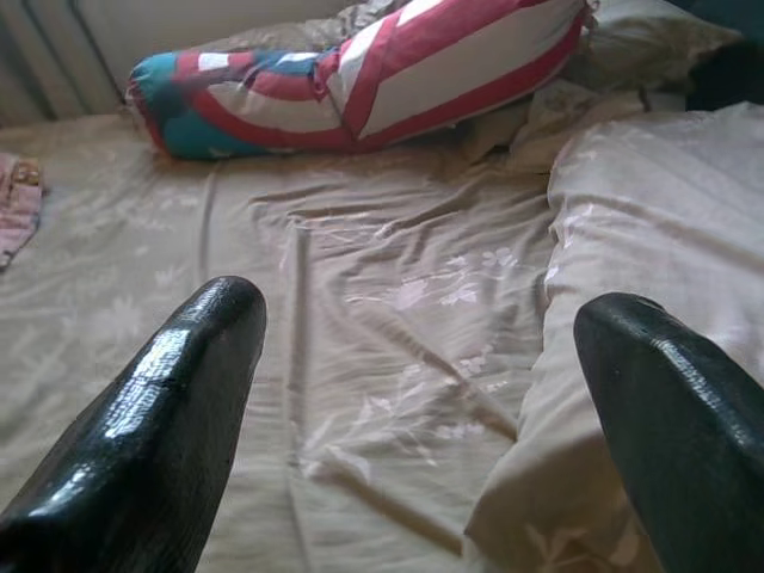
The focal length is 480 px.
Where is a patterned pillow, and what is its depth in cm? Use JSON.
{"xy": [438, 62], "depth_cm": 73.8}
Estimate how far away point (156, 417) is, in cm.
5.9
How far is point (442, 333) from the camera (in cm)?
53.0
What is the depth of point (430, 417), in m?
0.44
